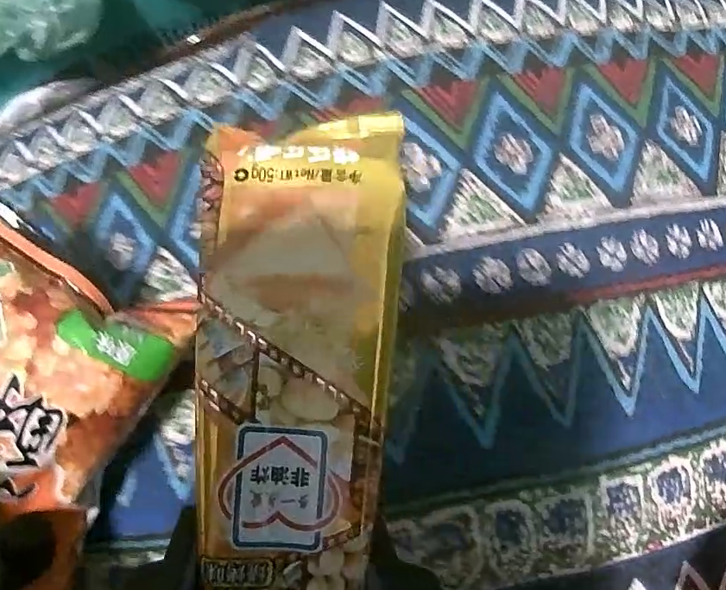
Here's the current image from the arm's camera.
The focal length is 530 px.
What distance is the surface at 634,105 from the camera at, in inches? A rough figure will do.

7 in

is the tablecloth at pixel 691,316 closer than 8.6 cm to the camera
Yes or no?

no

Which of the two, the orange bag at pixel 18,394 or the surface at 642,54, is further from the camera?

the surface at 642,54

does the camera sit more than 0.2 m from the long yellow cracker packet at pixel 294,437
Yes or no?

no

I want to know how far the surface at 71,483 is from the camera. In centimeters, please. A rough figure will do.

11 cm

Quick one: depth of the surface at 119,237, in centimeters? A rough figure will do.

18 cm

